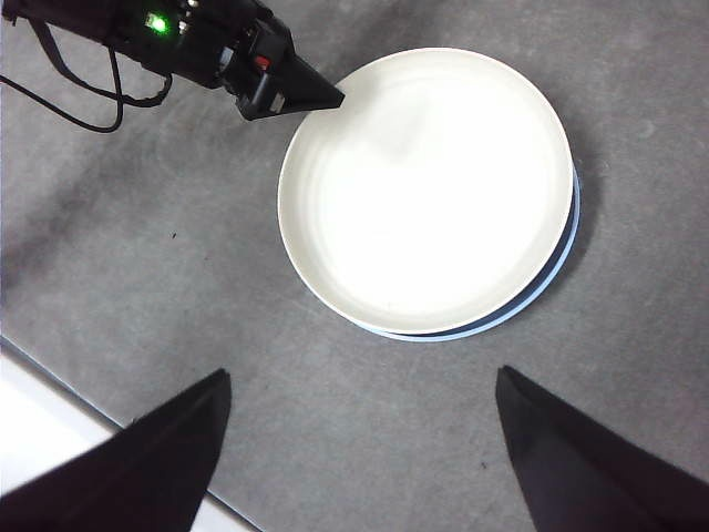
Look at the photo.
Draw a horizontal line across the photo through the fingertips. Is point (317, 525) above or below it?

Point (317, 525) appears below the fingertips in the photo.

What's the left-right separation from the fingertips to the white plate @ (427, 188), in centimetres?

About 4.8 centimetres to the right.

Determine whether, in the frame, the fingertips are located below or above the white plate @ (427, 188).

In the frame, the fingertips are below the white plate @ (427, 188).

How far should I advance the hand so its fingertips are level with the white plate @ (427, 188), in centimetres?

Around 27.2 centimetres forward.

